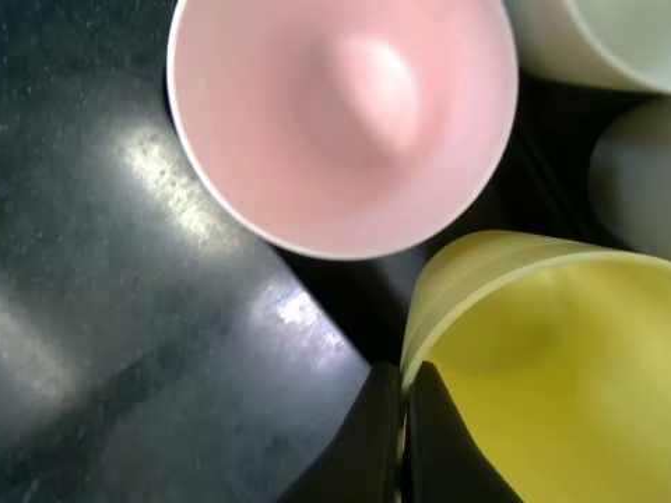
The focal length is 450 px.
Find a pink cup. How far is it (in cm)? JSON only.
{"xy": [343, 97], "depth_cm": 17.3}
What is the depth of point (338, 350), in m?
0.211
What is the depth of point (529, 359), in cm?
17.0
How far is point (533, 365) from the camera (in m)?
0.168
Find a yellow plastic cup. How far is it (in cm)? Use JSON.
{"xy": [604, 358], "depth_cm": 14.5}
